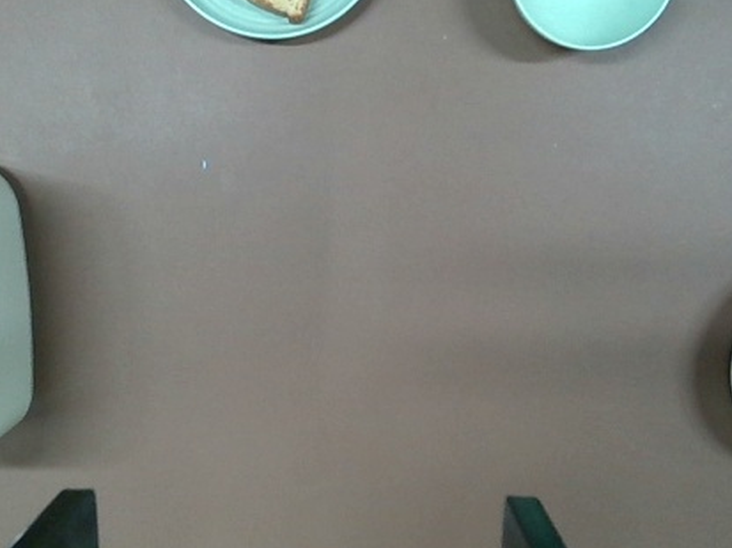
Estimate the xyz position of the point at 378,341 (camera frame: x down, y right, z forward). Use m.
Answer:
(0.062, 0.011, 0.634)

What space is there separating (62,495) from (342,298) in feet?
1.59

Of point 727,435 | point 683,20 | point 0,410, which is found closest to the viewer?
point 0,410

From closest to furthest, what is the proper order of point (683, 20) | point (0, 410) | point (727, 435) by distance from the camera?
1. point (0, 410)
2. point (683, 20)
3. point (727, 435)

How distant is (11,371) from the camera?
1.878 feet

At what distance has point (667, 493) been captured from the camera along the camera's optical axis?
66.5 cm

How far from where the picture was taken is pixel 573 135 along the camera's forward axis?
0.61m

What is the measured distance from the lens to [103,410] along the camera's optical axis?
638 millimetres

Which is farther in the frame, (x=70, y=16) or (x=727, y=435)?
(x=727, y=435)

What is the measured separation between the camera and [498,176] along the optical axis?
0.61 m

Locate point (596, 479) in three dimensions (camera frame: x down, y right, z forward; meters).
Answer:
(0.196, 0.219, 0.661)

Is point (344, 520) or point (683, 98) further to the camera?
point (344, 520)

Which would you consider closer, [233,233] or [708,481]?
[233,233]

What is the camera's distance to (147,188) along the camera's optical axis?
1.989 ft

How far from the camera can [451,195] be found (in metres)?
0.61

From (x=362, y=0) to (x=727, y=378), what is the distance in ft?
1.57

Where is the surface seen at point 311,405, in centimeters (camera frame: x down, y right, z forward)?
(12.3, -5.2, 64.2)

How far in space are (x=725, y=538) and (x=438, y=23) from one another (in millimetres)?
559

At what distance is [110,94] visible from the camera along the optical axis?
23.31 inches

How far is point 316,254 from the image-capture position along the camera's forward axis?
62.0 centimetres

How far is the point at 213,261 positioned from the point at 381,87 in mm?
215

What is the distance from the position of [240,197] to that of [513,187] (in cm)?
24.3

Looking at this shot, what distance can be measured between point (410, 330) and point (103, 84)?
34.9 cm
